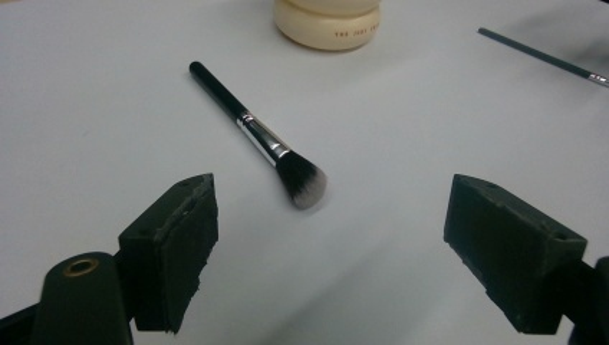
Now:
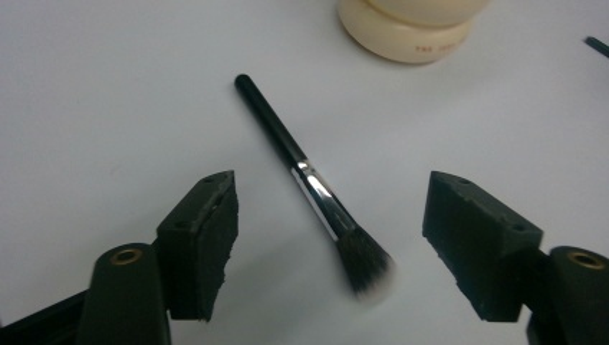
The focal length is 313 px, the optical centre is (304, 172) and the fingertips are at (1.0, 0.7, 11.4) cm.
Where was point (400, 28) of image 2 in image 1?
[324, 22]
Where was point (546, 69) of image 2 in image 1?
[450, 50]
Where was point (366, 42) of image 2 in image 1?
[298, 37]
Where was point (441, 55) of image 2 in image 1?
[359, 41]
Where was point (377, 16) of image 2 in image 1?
[303, 15]
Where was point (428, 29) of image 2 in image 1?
[346, 18]
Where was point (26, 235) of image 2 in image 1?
out of view
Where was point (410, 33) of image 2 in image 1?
[332, 24]
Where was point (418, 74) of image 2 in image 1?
[346, 58]
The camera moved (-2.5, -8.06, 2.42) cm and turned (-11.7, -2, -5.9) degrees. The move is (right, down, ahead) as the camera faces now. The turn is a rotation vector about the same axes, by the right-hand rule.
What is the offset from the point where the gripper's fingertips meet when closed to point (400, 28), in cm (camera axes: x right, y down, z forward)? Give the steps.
Same point in image 1: (324, 22)
Lens distortion: small
With the camera's turn undone = (324, 22) rotated by (11.7, 2, 5.9) degrees = (359, -63)
Shift in y = -63 - 28 = -91 px
Pixels from centre = -63 - 172 = -235 px
Depth = (focal length · move down - pixels from centre · move ahead) / shift = (313 · (-8.06) - (-235) · 2.42) / (-91) = (-2522.78 - (-568.7)) / (-91) = -1954.08 / (-91) = 21.5 cm
Right of the camera ≈ 6.6 cm
Down from the camera ≈ -10.0 cm
From the fingertips = (right, down, depth) - fingertips = (6.6, -10.0, 21.5) - (1.0, 0.7, 11.4) = (5.6, -10.7, 10.1) cm
Between the fingers? no
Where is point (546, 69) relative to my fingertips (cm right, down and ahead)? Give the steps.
Same point in image 1: (450, 50)
Lens distortion: small
With the camera's turn undone = (450, 50) rotated by (11.7, 2, 5.9) degrees = (497, -15)
Shift in y = -15 - 69 = -84 px
Pixels from centre = -15 - 172 = -187 px
Depth = (focal length · move down - pixels from centre · move ahead) / shift = (313 · (-8.06) - (-187) · 2.42) / (-84) = (-2522.78 - (-452.54)) / (-84) = -2070.24 / (-84) = 24.6 cm
Right of the camera ≈ 19.2 cm
Down from the camera ≈ -8.2 cm
From the fingertips = (right, down, depth) - fingertips = (19.2, -8.2, 24.6) - (1.0, 0.7, 11.4) = (18.2, -8.9, 13.2) cm
Between the fingers? no
